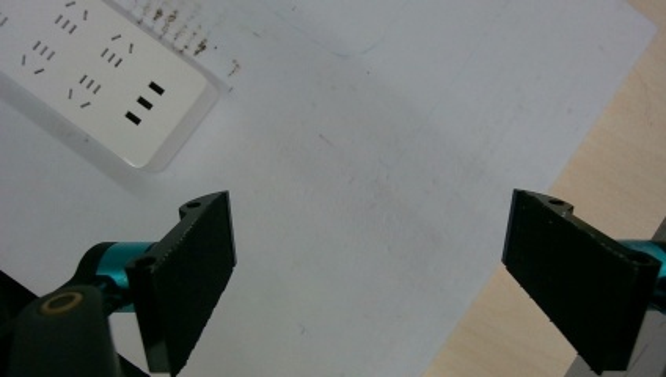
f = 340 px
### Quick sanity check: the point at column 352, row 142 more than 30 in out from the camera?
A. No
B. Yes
A

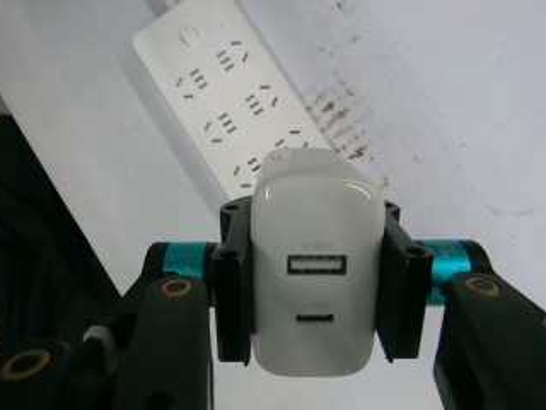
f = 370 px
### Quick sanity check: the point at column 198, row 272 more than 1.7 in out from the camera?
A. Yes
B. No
A

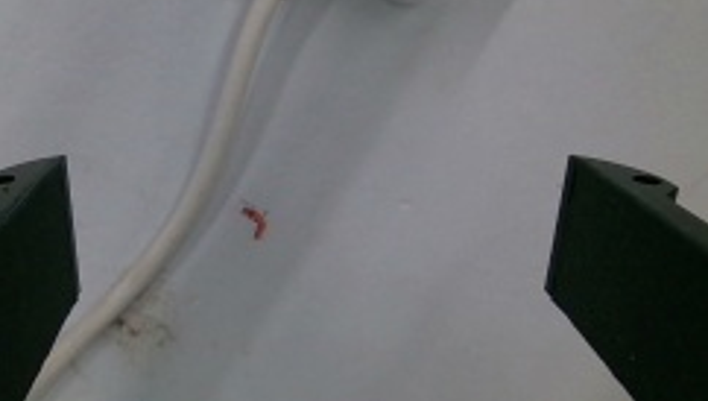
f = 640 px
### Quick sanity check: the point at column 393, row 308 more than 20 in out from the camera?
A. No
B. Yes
A

